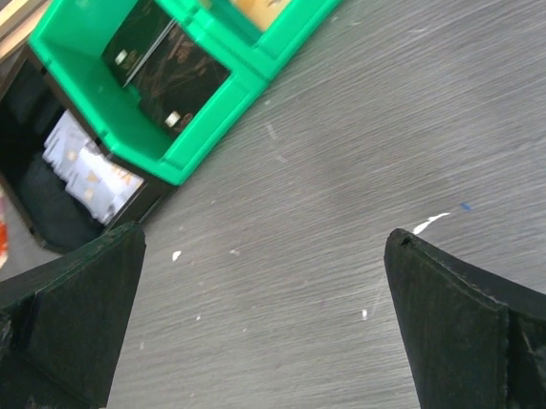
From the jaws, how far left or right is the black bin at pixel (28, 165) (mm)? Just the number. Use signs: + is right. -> -244
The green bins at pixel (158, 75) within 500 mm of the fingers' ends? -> Yep
